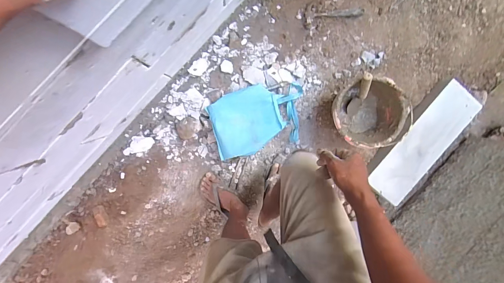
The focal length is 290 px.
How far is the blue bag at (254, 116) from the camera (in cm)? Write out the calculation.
Endpoints: (208, 117), (302, 93)
Real span: about 41.2 cm
Apparent span = sqrt((302 - 208)^2 + (117 - 93)^2) = 97 px
Distance from the camera = focal length * real span / apparent span = 290 * 41.2 / 97 = 123.2 cm
